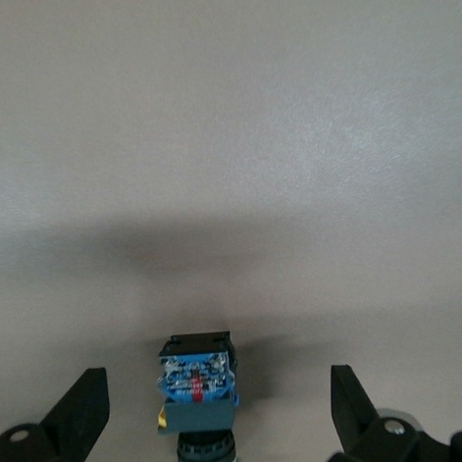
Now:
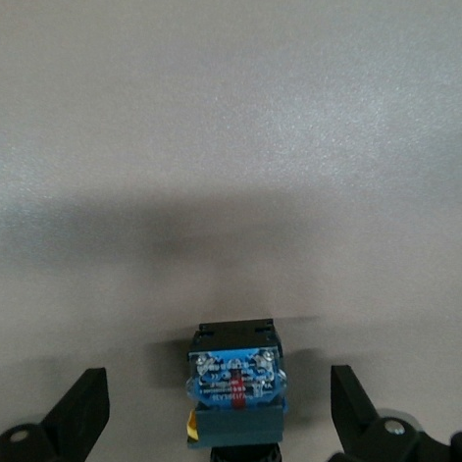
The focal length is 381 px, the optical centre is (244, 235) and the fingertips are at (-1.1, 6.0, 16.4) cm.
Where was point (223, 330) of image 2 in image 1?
[188, 340]
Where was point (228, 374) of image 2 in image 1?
[189, 373]
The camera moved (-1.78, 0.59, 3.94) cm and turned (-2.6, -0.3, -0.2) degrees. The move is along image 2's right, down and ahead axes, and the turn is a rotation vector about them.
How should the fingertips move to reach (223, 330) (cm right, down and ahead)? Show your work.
Match in image 1: (188, 340)
Lens distortion: small
Corrected for the turn = (188, 340) rotated by (2.6, 0.3, 0.2) degrees = (190, 321)
Disparity in x = 190 - 223 = -33 px
Pixels from centre = 190 - 244 = -54 px
Depth = (focal length · move right - pixels from centre · move ahead) / disparity = (381 · (-1.78) - (-54) · 3.94) / (-33) = (-678.18 - (-212.76)) / (-33) = -465.42 / (-33) = 14.1 cm
Right of the camera = (x - centre x) · depth / focal length = (223 - 244) · 14.1 / 381 = -0.8 cm
Down from the camera = (y - centre y) · depth / focal length = (330 - 235) · 14.1 / 381 = 3.5 cm
From the fingertips = (right, down, depth) - fingertips = (-0.8, 3.5, 14.1) - (-1.1, 6.0, 16.4) = (0.3, -2.5, -2.3) cm
Would closing now pinch that exact spot? no
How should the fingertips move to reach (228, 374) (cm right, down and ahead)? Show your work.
Match in image 1: (189, 373)
Lens distortion: small
Corrected for the turn = (189, 373) rotated by (2.6, 0.3, 0.2) degrees = (191, 353)
Disparity in x = 191 - 228 = -37 px
Pixels from centre = 191 - 244 = -53 px
Depth = (focal length · move right - pixels from centre · move ahead) / disparity = (381 · (-1.78) - (-53) · 3.94) / (-37) = (-678.18 - (-208.82)) / (-37) = -469.36 / (-37) = 12.7 cm
Right of the camera = (x - centre x) · depth / focal length = (228 - 244) · 12.7 / 381 = -0.5 cm
Down from the camera = (y - centre y) · depth / focal length = (374 - 235) · 12.7 / 381 = 4.6 cm
From the fingertips = (right, down, depth) - fingertips = (-0.5, 4.6, 12.7) - (-1.1, 6.0, 16.4) = (0.6, -1.4, -3.7) cm
Would closing now pinch that exact spot? maybe
